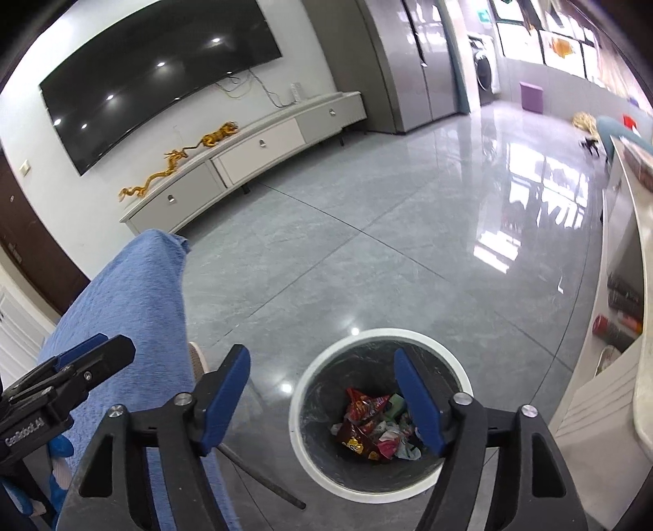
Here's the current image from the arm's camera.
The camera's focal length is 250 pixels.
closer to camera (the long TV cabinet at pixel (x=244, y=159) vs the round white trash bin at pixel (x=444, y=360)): round white trash bin
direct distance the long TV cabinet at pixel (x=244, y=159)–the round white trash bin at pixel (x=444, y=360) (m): 1.497
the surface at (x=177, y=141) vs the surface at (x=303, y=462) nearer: surface at (x=303, y=462)
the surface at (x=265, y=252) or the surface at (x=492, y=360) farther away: surface at (x=265, y=252)
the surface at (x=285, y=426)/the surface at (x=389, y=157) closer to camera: surface at (x=285, y=426)
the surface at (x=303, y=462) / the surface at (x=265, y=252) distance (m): 0.895
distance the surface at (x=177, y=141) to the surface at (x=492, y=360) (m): 1.902
